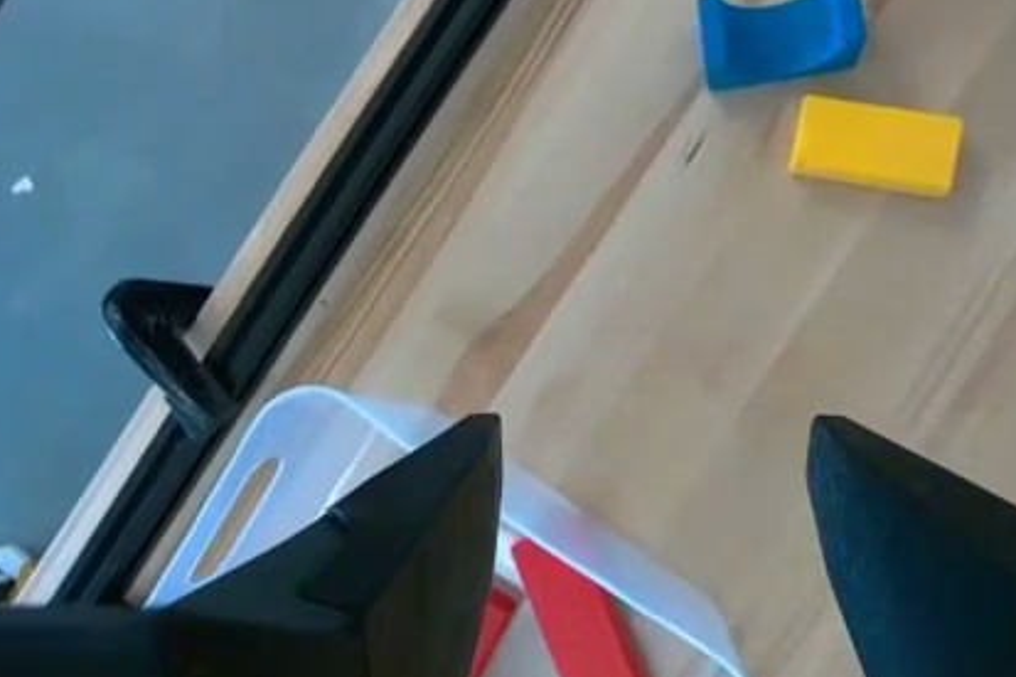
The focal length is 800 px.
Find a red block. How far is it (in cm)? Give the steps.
Location: (599, 663)
Edges: (554, 658), (625, 630)
Span in pixels = sqrt((625 - 554)**2 + (658 - 630)**2) = 76 px
True span ~ 3.1 cm
Depth = focal length * true span / span in pixels = 800 * 3.1 / 76 = 32.6 cm
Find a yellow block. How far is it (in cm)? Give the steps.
Location: (889, 148)
Edges: (798, 133), (956, 159)
Span in pixels = sqrt((956 - 798)**2 + (159 - 133)**2) = 160 px
True span ~ 6.0 cm
Depth = focal length * true span / span in pixels = 800 * 6.0 / 160 = 30.0 cm
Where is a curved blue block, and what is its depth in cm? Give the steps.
Location: (783, 40)
Edges: (702, 45), (861, 15)
Span in pixels = sqrt((861 - 702)**2 + (45 - 15)**2) = 162 px
True span ~ 6.1 cm
Depth = focal length * true span / span in pixels = 800 * 6.1 / 162 = 30.1 cm
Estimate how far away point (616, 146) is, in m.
0.343
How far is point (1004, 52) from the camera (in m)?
0.316
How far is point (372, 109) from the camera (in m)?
0.345
